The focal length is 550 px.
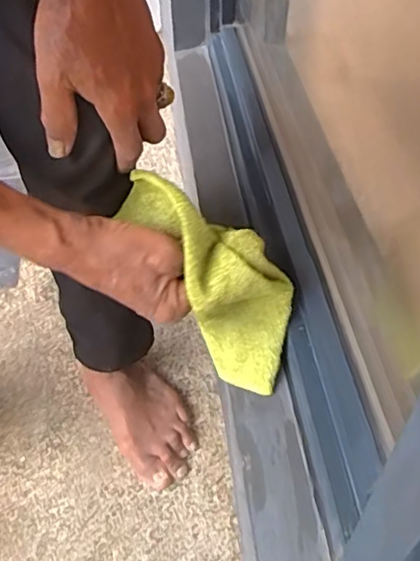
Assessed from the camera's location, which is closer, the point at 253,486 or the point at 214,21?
the point at 253,486

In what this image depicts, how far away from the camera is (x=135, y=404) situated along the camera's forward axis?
2.327 ft

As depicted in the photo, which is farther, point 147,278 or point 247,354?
point 247,354

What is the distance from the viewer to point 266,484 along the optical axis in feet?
1.394

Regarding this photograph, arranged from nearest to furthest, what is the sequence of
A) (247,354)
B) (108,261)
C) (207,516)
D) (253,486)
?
(108,261)
(253,486)
(247,354)
(207,516)

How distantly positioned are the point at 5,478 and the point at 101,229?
17.77 inches

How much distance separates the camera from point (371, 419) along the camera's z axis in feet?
1.281

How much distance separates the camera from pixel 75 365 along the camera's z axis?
799 mm

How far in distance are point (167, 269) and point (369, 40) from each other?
17.19 inches

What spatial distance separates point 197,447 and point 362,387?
352 mm

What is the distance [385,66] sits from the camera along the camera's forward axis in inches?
24.17

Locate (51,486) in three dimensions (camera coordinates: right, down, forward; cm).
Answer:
(-19.2, 24.8, 68.7)

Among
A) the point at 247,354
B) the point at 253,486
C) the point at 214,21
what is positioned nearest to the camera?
the point at 253,486

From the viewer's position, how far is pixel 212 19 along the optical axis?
0.825 meters

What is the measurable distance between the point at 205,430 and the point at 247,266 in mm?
377

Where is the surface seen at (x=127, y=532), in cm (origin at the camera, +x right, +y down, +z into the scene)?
(-9.3, 28.5, 64.6)

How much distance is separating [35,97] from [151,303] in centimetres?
16.9

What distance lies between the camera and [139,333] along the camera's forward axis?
69.1cm

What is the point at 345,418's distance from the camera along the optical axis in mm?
397

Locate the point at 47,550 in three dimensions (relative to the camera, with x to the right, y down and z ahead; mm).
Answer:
(-183, 301, 640)

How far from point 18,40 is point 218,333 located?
278 millimetres

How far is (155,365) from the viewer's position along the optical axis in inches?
31.07

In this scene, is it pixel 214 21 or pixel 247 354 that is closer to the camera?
pixel 247 354
